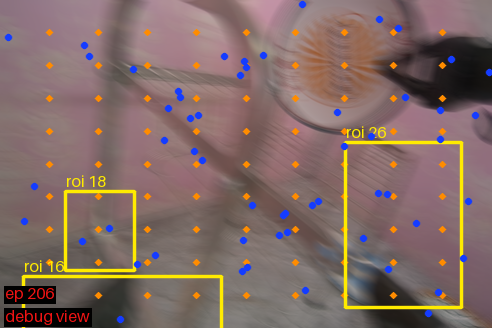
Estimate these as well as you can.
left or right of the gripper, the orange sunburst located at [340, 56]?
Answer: right
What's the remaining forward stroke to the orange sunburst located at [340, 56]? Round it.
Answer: 31 centimeters
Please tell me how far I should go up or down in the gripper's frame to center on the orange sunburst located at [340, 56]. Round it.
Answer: up: 4 centimeters
